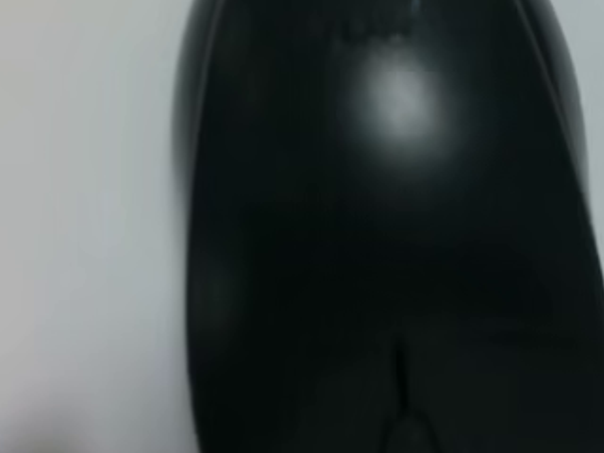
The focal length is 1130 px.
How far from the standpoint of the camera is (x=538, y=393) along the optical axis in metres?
0.147

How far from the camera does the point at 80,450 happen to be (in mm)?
190

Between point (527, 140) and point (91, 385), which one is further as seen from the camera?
point (91, 385)

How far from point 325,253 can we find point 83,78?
54 mm

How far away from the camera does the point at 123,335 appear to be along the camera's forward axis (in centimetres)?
18.4

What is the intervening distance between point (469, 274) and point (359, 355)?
17 mm

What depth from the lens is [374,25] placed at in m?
0.134

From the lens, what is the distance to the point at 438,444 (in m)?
0.149

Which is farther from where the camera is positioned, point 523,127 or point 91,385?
point 91,385

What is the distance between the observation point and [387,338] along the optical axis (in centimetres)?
14.2

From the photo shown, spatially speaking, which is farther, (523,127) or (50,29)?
(50,29)

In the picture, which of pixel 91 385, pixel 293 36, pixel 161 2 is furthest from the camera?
pixel 91 385

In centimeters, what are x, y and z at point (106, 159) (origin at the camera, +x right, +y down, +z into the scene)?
(-2.9, -1.0, 17.5)

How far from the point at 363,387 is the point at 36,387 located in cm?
6.5

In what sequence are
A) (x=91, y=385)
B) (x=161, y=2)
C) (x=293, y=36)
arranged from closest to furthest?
1. (x=293, y=36)
2. (x=161, y=2)
3. (x=91, y=385)

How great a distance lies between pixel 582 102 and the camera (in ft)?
0.546

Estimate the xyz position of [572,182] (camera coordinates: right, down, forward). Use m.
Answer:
(0.034, -0.006, 0.142)

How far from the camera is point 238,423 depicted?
14.8 centimetres

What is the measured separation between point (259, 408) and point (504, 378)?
0.104ft

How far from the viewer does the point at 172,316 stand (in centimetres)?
18.2

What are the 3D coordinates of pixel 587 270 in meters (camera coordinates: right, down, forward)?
(0.037, 0.006, 0.144)

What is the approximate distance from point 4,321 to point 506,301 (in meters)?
0.083
